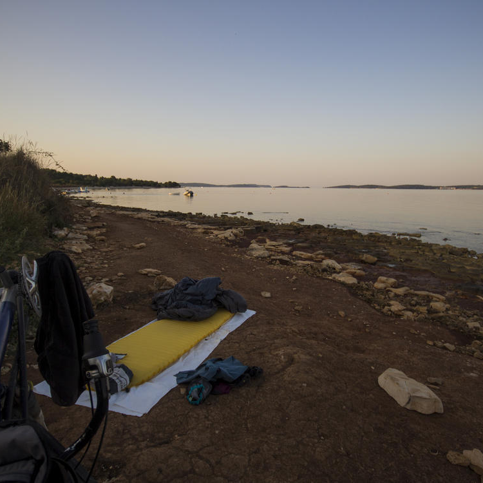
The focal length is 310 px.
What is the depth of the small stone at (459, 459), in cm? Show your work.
Opposite edges: (446, 456), (469, 461)
True size ≈ 21.4 cm
Apparent size = sqrt((469 - 446)^2 + (461 - 456)^2) = 24 px
Distance from the camera = focal length * true size / apparent size = 310 * 21.4 / 24 = 276.4 cm
